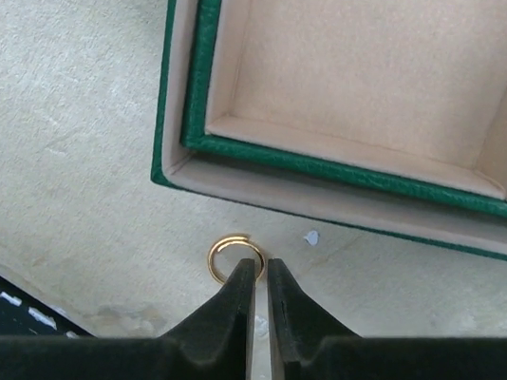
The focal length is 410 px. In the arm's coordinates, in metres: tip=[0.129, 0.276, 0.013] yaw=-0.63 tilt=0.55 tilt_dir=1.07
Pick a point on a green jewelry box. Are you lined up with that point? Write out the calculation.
Green jewelry box: pixel (244, 172)
Spot straight below the gripper: (262, 258)
Error right in the image ~ 0.002 m
Error up in the image ~ 0.048 m
Image right, in the arm's axes = (cos(yaw), sin(yaw)) = (cos(-0.63), sin(-0.63)) = (0.808, -0.589)
Image up, in the arm's axes = (-sin(yaw), cos(yaw)) = (0.589, 0.808)
Move = error right * image right + error up * image up = 0.002 * (0.808, -0.589) + 0.048 * (0.589, 0.808) = (0.030, 0.038) m
Goal = tip + move = (0.129, 0.276) + (0.030, 0.038) = (0.159, 0.314) m
Distance to move = sqrt(0.030**2 + 0.038**2) = 0.048 m
Lined up (within 0.02 m)? 0.048 >= 0.02, so no
